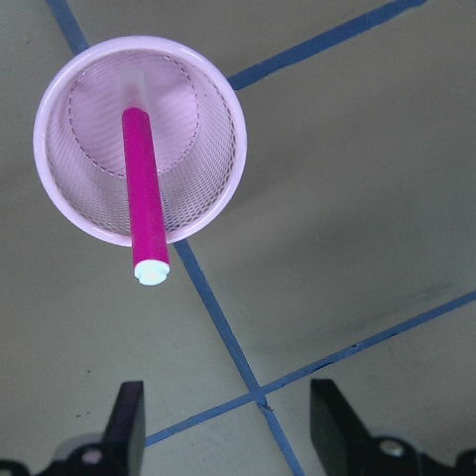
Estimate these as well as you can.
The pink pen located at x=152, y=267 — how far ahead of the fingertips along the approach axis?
26 mm
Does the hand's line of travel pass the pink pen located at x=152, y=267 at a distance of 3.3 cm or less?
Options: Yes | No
No
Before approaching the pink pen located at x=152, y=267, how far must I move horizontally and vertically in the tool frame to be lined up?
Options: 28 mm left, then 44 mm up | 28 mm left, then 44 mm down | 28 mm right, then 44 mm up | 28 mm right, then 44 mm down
28 mm left, then 44 mm up
